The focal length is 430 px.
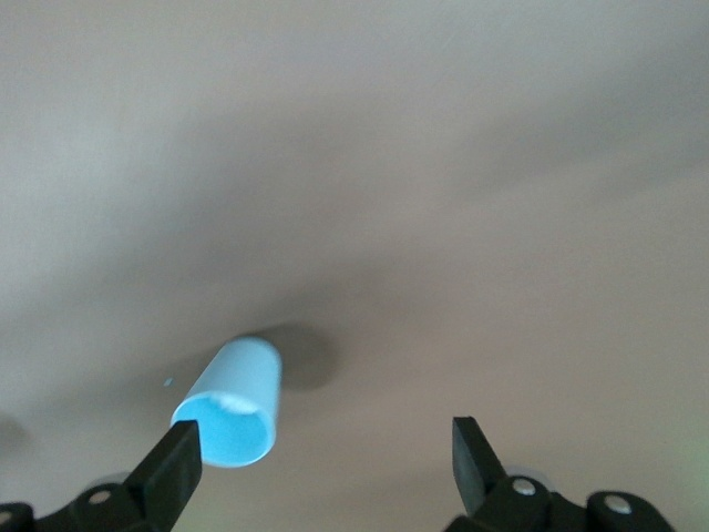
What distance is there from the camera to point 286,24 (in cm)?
27.6

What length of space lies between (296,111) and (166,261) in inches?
6.51

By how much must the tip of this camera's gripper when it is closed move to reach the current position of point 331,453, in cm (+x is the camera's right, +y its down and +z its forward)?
(-1.6, 13.7, 28.7)

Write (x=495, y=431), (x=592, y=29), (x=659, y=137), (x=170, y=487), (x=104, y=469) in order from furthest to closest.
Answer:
(x=104, y=469) > (x=495, y=431) > (x=659, y=137) > (x=592, y=29) > (x=170, y=487)

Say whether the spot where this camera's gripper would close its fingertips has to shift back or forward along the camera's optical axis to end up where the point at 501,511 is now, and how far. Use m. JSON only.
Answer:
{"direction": "back", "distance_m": 0.069}

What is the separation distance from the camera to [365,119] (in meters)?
0.300

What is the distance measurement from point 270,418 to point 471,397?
0.200m

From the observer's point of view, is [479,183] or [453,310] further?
[453,310]

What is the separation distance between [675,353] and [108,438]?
0.563 metres

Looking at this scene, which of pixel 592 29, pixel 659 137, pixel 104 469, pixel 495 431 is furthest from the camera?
pixel 104 469

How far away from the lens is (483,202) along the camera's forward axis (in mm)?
323

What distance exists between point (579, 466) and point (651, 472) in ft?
0.247

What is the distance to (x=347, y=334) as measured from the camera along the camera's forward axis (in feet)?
1.258

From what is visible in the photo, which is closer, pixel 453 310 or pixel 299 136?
pixel 299 136

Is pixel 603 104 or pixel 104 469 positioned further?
pixel 104 469

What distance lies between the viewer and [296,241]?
34.4cm

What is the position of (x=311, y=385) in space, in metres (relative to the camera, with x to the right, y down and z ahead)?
(-0.044, 0.112, 0.410)

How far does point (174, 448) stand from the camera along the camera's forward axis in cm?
12.8

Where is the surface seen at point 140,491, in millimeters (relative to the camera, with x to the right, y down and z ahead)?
(-57, 59, 111)

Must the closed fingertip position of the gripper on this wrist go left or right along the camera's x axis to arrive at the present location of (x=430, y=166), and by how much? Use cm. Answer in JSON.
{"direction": "right", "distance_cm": 6.4}

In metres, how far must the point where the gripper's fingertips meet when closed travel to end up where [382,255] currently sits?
0.199

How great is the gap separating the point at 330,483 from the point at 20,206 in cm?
39.6

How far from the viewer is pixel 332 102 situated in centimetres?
29.6

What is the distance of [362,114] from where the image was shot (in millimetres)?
299

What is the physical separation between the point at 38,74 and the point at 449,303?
1.144 ft

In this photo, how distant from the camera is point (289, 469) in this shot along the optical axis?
461 mm

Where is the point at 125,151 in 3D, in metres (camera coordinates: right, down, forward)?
(-0.172, -0.087, 0.316)
